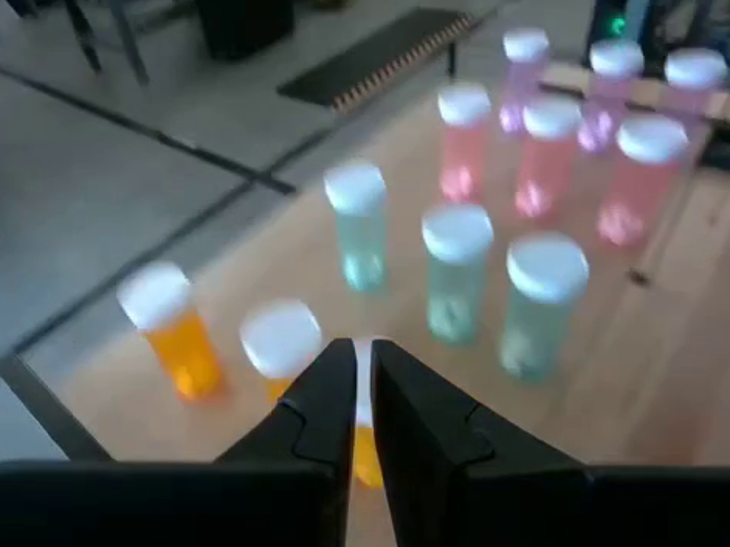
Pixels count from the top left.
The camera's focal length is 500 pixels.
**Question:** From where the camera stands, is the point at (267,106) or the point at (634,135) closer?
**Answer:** The point at (634,135)

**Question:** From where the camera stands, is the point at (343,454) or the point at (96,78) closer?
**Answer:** The point at (343,454)

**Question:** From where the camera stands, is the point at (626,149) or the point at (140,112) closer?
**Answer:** The point at (626,149)

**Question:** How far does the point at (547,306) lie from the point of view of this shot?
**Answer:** 7.4 inches

